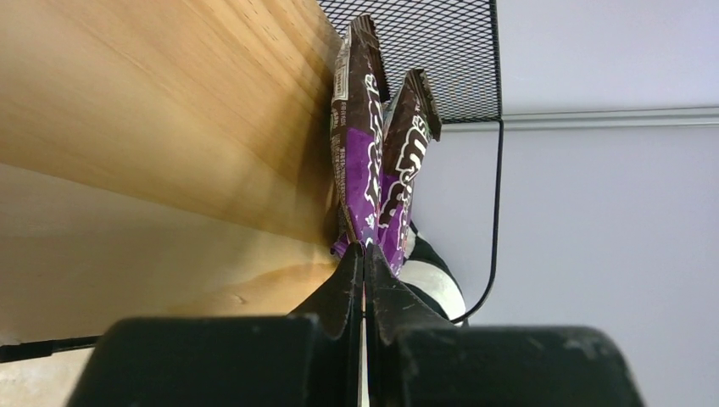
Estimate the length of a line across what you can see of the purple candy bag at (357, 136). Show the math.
True size ≈ 2.3 cm
Edges: (330, 134), (381, 138)
Apparent size = √((381 - 330)² + (138 - 134)²) = 51 px
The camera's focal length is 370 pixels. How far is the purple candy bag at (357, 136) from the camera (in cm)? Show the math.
Distance = focal length · true size / apparent size = 370 · 2.3 / 51 = 16.7 cm
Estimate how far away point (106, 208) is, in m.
0.090
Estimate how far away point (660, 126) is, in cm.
72.4
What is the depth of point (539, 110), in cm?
77.3
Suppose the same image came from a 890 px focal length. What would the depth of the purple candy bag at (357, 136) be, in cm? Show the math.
Distance = focal length · true size / apparent size = 890 · 2.3 / 51 = 40.1 cm
